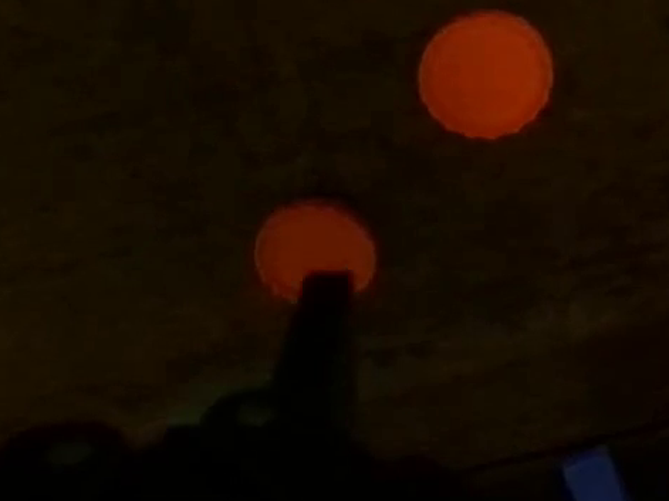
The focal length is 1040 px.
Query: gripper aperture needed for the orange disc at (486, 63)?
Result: Looks like 31 mm.
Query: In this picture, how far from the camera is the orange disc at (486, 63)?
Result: It's roughly 242 mm from the lens.
